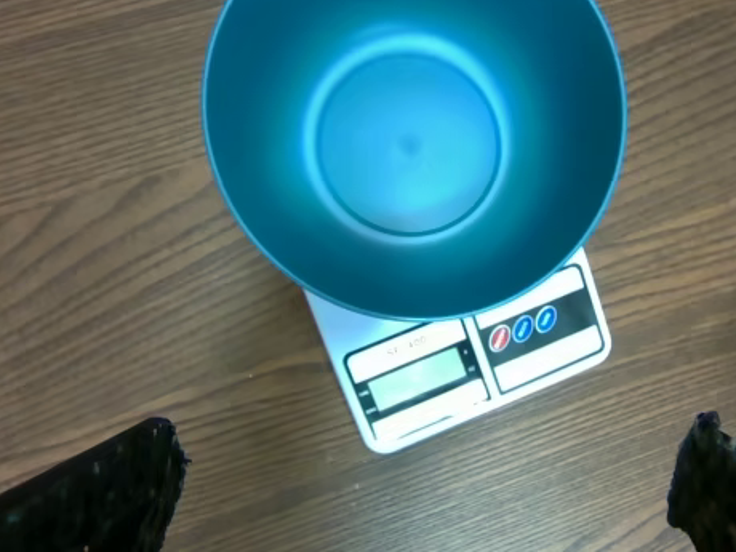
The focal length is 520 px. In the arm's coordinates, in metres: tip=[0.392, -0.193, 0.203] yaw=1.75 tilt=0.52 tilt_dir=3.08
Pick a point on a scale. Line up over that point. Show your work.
Scale: at (426, 373)
Where the gripper would land: (387, 344)
Offset right in the image: about 0.021 m
Offset up in the image: about -0.016 m
Image right, in the arm's axes = (cos(yaw), sin(yaw)) = (cos(1.75), sin(1.75)) = (-0.178, 0.984)
Image up, in the arm's axes = (-sin(yaw), cos(yaw)) = (-0.984, -0.178)
Move = offset right * image right + offset up * image up = 0.021 * (-0.178, 0.984) + (-0.016) * (-0.984, -0.178) = (0.012, 0.024) m
Goal = tip + move = (0.392, -0.193) + (0.012, 0.024) = (0.404, -0.169) m
Distance to move = sqrt(0.012^2 + 0.024^2) = 0.027 m
Lined up before the move (within 0.02 m)? 0.027 >= 0.02, so no
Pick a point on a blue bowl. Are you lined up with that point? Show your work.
Blue bowl: at (415, 96)
Where the gripper would land: (387, 344)
Offset right in the image: about 0.011 m
Offset up in the image: about 0.128 m
Image right, in the arm's axes = (cos(yaw), sin(yaw)) = (cos(1.75), sin(1.75)) = (-0.178, 0.984)
Image up, in the arm's axes = (-sin(yaw), cos(yaw)) = (-0.984, -0.178)
Move = offset right * image right + offset up * image up = 0.011 * (-0.178, 0.984) + 0.128 * (-0.984, -0.178) = (-0.128, -0.012) m
Goal = tip + move = (0.392, -0.193) + (-0.128, -0.012) = (0.264, -0.205) m
Distance to move = sqrt((-0.128)^2 + (-0.012)^2) = 0.129 m
Lined up (within 0.02 m)? 0.129 >= 0.02, so no
